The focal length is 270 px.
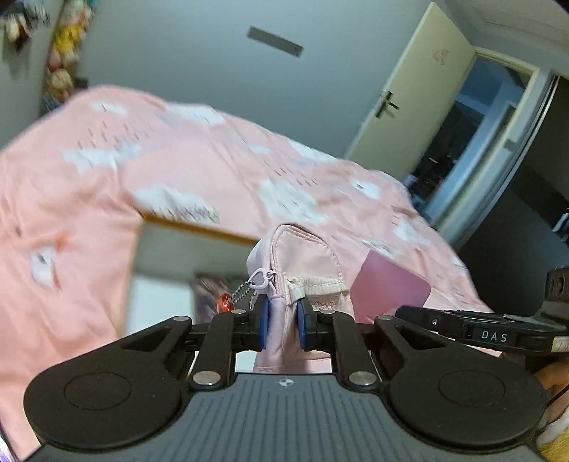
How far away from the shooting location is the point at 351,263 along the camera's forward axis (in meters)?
0.503

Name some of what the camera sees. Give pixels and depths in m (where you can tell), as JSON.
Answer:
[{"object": "pale pink zip pouch", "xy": [302, 263], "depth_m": 0.154}, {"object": "red charm", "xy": [224, 301]}, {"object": "door", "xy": [409, 99], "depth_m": 1.686}, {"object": "open orange box", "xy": [199, 229], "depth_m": 0.321}]

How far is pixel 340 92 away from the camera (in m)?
1.605

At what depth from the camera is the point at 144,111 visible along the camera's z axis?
0.723 metres

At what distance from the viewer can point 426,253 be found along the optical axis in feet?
2.403

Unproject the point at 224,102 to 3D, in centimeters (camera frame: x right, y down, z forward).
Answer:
(-36.4, -85.8, 149.0)

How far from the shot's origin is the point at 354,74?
1.525 meters

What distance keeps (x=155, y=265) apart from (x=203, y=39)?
4.879ft

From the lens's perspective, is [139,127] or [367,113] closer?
[139,127]

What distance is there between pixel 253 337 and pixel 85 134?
694 mm

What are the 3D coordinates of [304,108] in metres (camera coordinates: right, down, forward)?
(0.149, -0.885, 1.645)

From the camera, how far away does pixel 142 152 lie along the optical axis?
459 mm

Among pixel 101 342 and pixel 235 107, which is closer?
pixel 101 342

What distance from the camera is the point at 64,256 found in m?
0.275

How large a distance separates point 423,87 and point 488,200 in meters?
1.013

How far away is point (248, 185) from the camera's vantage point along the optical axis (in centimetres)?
56.1

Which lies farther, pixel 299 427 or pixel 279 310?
pixel 279 310

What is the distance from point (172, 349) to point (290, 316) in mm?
69
